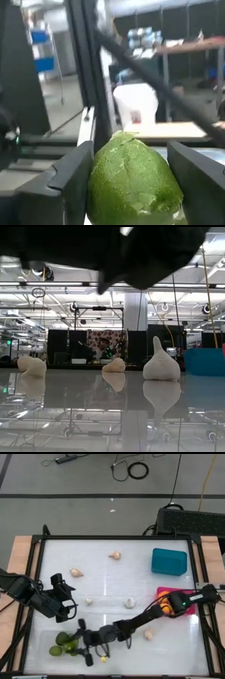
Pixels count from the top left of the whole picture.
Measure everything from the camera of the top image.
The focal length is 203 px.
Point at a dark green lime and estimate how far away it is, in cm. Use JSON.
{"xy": [130, 183], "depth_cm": 7.6}
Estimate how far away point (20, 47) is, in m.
2.326
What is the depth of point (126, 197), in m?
0.073
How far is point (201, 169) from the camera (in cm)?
7.4
